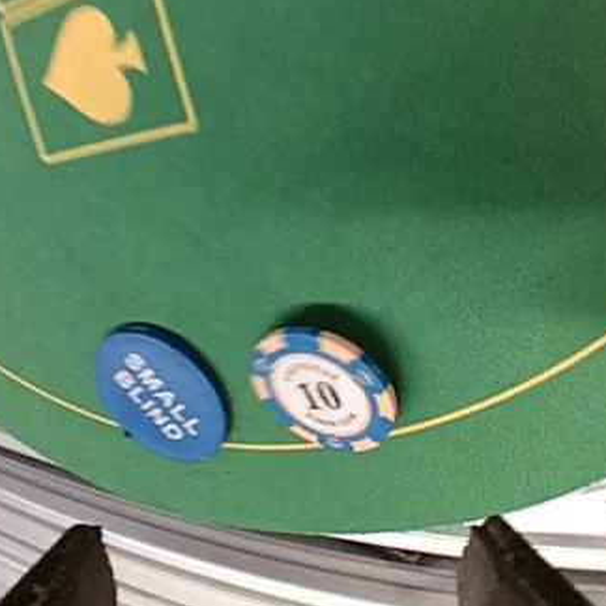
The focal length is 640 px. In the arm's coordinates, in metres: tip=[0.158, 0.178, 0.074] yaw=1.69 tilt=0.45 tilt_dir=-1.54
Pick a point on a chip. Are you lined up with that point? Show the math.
Chip: pixel (315, 376)
Going straight down, the gripper lands at: (401, 349)
Offset right in the image ≈ -0.021 m
Offset up in the image ≈ -0.012 m
Image right, in the arm's axes = (cos(yaw), sin(yaw)) = (cos(1.69), sin(1.69)) = (-0.119, 0.993)
Image up, in the arm's axes = (-sin(yaw), cos(yaw)) = (-0.993, -0.119)
Move = offset right · image right + offset up · image up = -0.021 · (-0.119, 0.993) + (-0.012) · (-0.993, -0.119) = (0.014, -0.019) m
Target = tip + move = (0.158, 0.178) + (0.014, -0.019) = (0.172, 0.159) m
Distance to move = √(0.014² + (-0.019)²) = 0.024 m
Lined up (within 0.02 m)? 0.024 ≥ 0.02, so no
